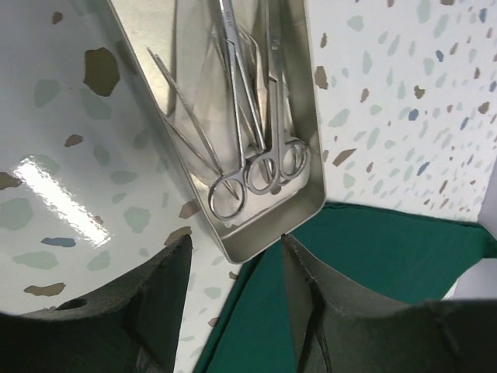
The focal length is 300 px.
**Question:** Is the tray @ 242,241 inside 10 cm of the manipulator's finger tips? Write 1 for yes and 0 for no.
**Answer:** 1

